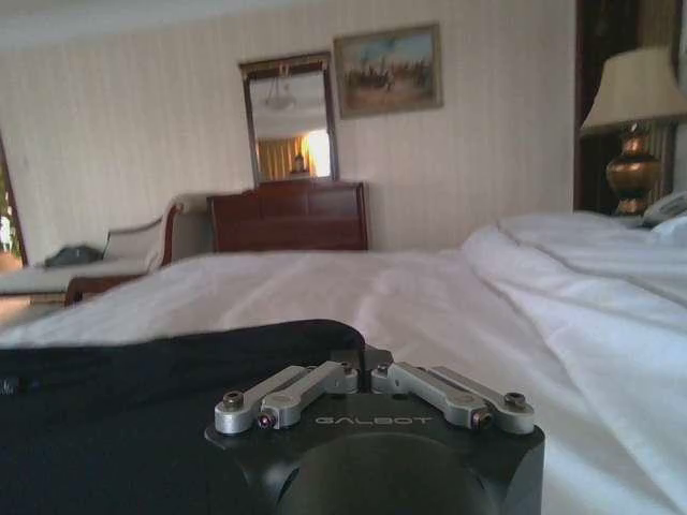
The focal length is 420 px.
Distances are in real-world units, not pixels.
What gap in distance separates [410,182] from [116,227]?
261.6cm

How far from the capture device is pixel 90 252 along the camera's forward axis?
361.3 centimetres

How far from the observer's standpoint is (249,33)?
330.2cm

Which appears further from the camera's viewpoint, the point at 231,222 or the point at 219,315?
the point at 231,222

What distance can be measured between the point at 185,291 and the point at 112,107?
3.29 meters

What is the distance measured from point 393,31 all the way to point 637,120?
1.96m

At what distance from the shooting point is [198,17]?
333.2cm

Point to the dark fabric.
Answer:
(129, 398)

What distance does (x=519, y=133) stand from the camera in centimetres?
315.4

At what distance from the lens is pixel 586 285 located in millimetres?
574

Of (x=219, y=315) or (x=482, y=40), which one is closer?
(x=219, y=315)

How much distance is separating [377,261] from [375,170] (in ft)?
7.20

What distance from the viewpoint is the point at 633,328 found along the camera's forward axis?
434mm

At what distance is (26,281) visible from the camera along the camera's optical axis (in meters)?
3.19

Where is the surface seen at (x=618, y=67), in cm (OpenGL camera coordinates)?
(124.8, 86.4, -185.7)

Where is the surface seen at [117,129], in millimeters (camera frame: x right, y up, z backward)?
(-1902, 1130, -3587)

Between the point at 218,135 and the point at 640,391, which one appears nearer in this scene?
the point at 640,391

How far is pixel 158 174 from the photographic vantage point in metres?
3.61
